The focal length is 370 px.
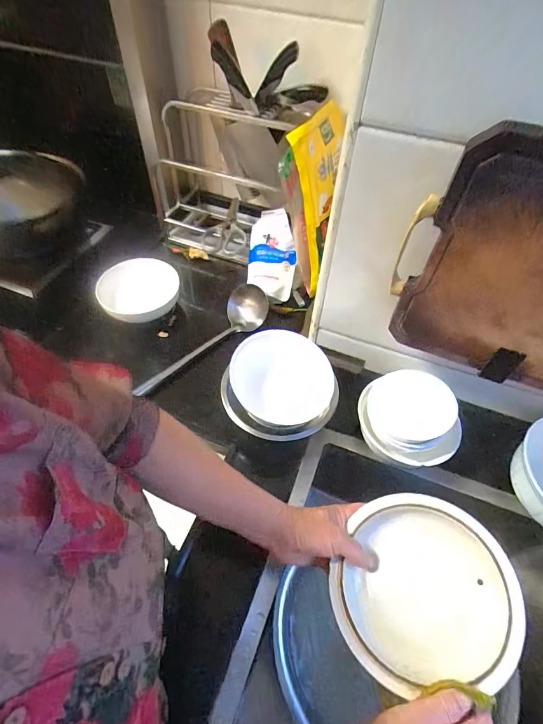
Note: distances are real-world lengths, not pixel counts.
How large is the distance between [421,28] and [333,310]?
13.39 inches

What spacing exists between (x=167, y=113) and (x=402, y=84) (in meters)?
0.570

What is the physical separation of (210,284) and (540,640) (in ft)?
3.031

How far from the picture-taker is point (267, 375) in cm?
58.9

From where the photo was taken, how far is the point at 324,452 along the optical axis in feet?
1.951

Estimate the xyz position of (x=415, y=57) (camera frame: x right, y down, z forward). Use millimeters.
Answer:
(121, -256, 314)

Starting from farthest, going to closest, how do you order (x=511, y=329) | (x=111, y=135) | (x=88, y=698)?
(x=111, y=135) > (x=511, y=329) > (x=88, y=698)

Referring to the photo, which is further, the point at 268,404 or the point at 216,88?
the point at 216,88

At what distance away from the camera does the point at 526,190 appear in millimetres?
324

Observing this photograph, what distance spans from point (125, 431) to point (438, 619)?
386 mm

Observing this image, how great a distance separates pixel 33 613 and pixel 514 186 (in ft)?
1.534

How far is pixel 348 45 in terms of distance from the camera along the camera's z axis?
2.369 ft

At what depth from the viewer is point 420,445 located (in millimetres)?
525

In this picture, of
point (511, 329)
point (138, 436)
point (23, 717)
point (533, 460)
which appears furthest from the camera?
point (533, 460)

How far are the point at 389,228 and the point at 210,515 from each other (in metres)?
0.397

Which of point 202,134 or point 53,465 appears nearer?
point 53,465

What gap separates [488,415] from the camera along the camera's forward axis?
0.580m

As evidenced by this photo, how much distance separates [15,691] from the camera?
0.612 feet

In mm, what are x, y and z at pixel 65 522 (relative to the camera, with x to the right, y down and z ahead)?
(-130, 101, 235)

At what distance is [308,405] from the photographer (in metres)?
0.622

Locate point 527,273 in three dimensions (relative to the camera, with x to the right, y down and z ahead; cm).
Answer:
(26.0, -8.9, 37.8)

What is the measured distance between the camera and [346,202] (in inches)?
17.22

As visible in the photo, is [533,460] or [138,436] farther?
[533,460]
